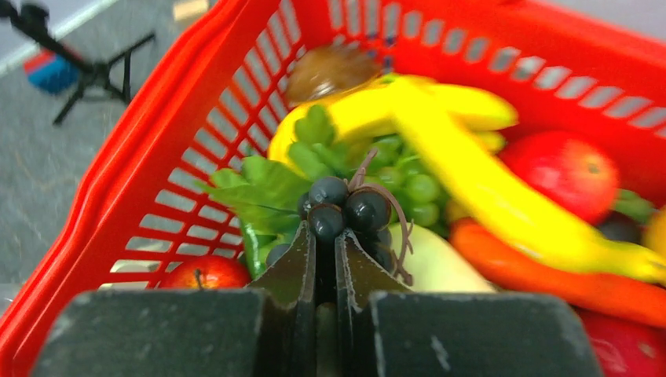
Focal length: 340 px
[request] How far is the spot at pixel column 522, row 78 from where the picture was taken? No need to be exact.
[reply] Approx. 23 cm.
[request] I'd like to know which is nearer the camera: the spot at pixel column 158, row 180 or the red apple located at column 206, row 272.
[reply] The spot at pixel column 158, row 180.
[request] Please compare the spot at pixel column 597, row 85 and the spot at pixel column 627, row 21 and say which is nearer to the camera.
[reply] The spot at pixel column 597, row 85.
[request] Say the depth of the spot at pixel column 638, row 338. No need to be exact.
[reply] Approx. 22 cm.
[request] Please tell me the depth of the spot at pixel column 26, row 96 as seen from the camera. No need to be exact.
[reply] Approx. 49 cm.
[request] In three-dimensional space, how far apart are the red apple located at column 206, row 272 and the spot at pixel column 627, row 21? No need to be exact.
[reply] Approx. 45 cm.
